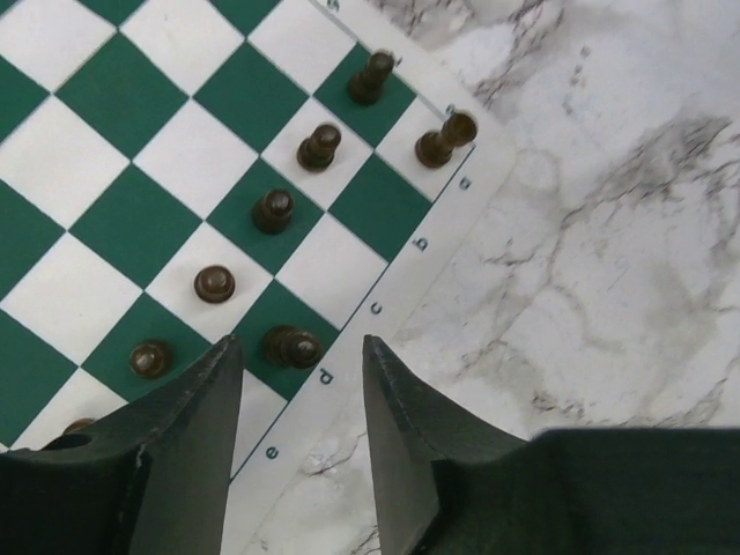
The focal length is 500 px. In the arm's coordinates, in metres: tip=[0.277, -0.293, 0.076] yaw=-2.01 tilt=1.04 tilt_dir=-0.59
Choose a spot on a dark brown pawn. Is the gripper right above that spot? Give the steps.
Dark brown pawn: at (438, 143)
Spot straight below the gripper: (280, 348)
Error right in the image ≈ 0.069 m
Error up in the image ≈ 0.089 m
Image right, in the arm's axes = (cos(yaw), sin(yaw)) = (cos(-2.01), sin(-2.01)) = (-0.425, -0.905)
Image up, in the arm's axes = (-sin(yaw), cos(yaw)) = (0.905, -0.425)
Move = error right * image right + error up * image up = 0.069 * (-0.425, -0.905) + 0.089 * (0.905, -0.425) = (0.051, -0.100) m
Goal = tip + move = (0.277, -0.293) + (0.051, -0.100) = (0.328, -0.393) m
Length of the move = sqrt(0.051^2 + (-0.100)^2) = 0.112 m
Lined up (within 0.02 m)? 0.112 >= 0.02, so no
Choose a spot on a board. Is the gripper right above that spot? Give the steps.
Board: at (67, 135)
Spot straight below the gripper: (280, 348)
Error right in the image ≈ -0.082 m
Error up in the image ≈ 0.083 m
Image right, in the arm's axes = (cos(yaw), sin(yaw)) = (cos(-2.01), sin(-2.01)) = (-0.425, -0.905)
Image up, in the arm's axes = (-sin(yaw), cos(yaw)) = (0.905, -0.425)
Move = error right * image right + error up * image up = -0.082 * (-0.425, -0.905) + 0.083 * (0.905, -0.425) = (0.110, 0.039) m
Goal = tip + move = (0.277, -0.293) + (0.110, 0.039) = (0.387, -0.254) m
Length of the move = sqrt(0.110^2 + 0.039^2) = 0.117 m
Lined up (within 0.02 m)? 0.117 >= 0.02, so no
